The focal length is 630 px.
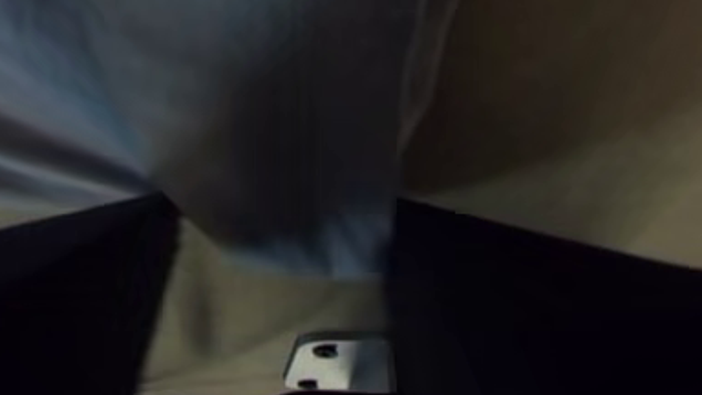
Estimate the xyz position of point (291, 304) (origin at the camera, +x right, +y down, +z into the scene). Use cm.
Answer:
(-1.3, 2.6, 14.8)

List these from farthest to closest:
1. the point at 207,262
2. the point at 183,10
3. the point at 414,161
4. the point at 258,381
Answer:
the point at 258,381 > the point at 207,262 > the point at 414,161 > the point at 183,10

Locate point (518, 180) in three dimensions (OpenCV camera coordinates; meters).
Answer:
(0.031, -0.002, 0.116)

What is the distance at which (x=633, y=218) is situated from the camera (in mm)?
146

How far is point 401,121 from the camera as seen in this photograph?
0.091 meters

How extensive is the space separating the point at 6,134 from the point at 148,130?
0.025 metres

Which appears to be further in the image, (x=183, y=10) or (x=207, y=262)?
(x=207, y=262)

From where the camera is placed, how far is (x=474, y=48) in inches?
3.33

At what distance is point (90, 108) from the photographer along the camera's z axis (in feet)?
0.281

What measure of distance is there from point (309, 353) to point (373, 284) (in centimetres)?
4.0

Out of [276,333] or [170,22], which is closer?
[170,22]

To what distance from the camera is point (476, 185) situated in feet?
0.367

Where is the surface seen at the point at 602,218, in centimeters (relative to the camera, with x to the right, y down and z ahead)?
(6.0, 0.7, 14.2)

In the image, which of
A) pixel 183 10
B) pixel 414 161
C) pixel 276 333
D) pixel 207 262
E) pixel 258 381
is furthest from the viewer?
pixel 258 381

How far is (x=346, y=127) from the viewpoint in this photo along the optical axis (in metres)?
0.090

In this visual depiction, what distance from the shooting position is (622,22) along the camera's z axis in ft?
0.291

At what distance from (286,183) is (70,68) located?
39mm

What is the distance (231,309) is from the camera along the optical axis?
149 mm

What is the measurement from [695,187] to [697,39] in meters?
0.057

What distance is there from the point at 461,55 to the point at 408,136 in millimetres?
16

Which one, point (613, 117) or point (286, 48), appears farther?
point (613, 117)

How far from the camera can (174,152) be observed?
0.094 m
